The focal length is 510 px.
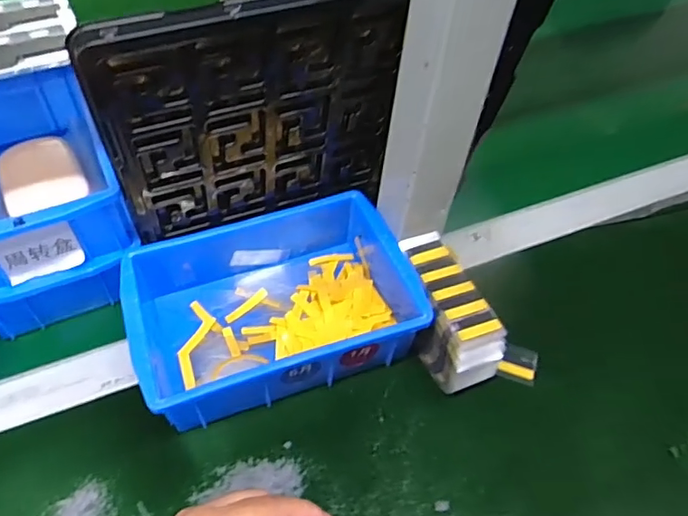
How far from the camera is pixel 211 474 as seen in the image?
33.6 centimetres

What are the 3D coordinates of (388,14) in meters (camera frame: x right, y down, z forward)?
(0.026, -0.142, 0.302)

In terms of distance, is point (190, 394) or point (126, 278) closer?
point (190, 394)

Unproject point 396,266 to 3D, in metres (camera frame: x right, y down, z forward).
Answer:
(0.038, 0.006, 0.380)

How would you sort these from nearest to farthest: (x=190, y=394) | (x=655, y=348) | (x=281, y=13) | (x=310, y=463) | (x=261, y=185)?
(x=281, y=13) < (x=190, y=394) < (x=310, y=463) < (x=261, y=185) < (x=655, y=348)

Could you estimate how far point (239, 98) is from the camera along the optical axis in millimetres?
302

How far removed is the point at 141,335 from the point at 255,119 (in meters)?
0.162

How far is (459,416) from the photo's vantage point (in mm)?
375

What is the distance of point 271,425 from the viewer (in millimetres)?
360

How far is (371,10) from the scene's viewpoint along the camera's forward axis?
0.294 metres

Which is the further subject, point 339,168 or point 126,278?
point 339,168

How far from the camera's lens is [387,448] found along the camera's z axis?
0.355m

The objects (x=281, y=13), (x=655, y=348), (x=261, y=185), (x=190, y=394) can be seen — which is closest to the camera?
(x=281, y=13)

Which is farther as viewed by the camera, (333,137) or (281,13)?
(333,137)

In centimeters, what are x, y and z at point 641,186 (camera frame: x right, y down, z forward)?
(29.5, -7.1, 53.8)

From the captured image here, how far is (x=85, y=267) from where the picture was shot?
0.365 m

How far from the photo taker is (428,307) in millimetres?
357

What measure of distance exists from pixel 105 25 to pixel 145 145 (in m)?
0.078

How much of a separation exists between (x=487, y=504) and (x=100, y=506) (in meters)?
0.249

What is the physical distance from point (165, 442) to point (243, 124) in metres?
0.225

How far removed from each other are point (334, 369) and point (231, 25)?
22.9 cm

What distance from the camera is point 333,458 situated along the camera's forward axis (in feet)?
1.141

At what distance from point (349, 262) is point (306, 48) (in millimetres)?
191
